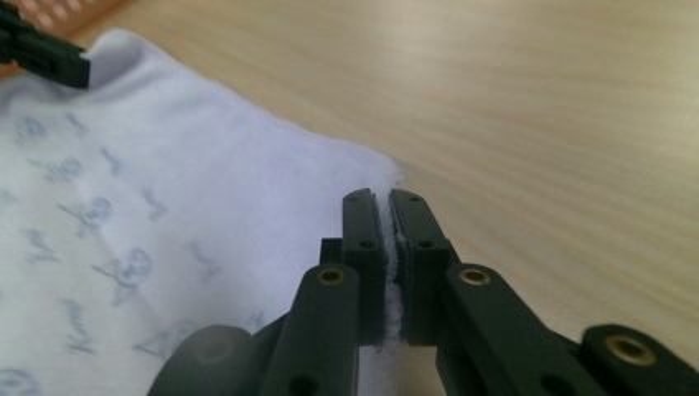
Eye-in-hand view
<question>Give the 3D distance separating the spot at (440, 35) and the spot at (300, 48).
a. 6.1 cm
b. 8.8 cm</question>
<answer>b</answer>
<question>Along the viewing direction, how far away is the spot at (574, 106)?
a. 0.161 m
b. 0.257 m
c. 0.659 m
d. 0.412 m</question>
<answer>a</answer>
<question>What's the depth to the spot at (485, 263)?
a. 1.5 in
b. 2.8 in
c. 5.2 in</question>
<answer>c</answer>
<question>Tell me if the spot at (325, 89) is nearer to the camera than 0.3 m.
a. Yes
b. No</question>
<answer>a</answer>
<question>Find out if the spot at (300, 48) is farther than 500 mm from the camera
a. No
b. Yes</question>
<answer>a</answer>
